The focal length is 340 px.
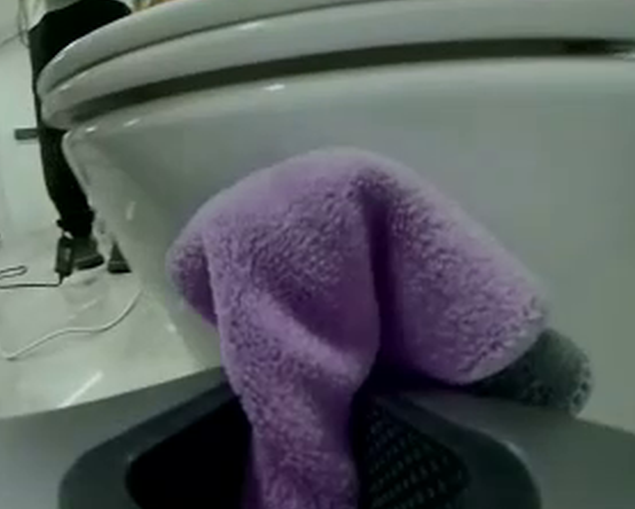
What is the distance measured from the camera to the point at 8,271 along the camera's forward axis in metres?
1.06

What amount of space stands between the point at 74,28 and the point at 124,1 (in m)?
0.20

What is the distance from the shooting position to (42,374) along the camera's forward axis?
55.5 centimetres

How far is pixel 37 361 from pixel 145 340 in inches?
9.26

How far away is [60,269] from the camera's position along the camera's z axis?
37.10 inches

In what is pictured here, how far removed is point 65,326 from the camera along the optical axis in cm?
72.1

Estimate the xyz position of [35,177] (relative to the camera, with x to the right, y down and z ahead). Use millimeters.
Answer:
(-1663, -403, 1650)

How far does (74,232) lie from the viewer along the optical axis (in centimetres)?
105.1

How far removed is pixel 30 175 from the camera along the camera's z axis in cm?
163.3

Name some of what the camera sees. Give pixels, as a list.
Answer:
- purple cloth (340, 306)

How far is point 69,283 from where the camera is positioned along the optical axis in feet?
3.17

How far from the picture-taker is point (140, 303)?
2.730 feet

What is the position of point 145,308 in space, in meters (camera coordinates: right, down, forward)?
(-0.420, 0.142, 0.803)
